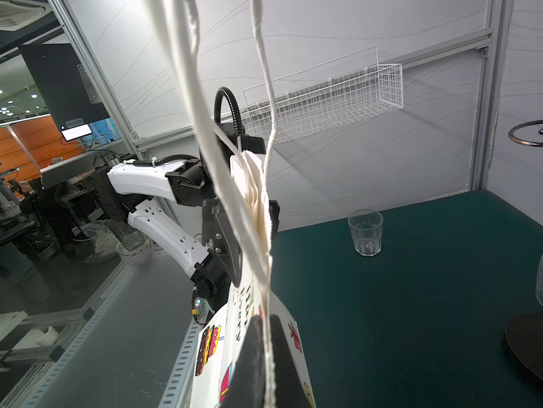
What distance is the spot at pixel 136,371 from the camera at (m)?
0.507 m

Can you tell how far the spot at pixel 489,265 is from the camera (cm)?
52.1 cm

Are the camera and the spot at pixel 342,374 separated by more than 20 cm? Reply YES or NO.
YES

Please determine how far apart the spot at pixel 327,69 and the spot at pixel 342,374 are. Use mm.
646 mm

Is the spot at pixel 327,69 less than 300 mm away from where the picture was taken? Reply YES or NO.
NO

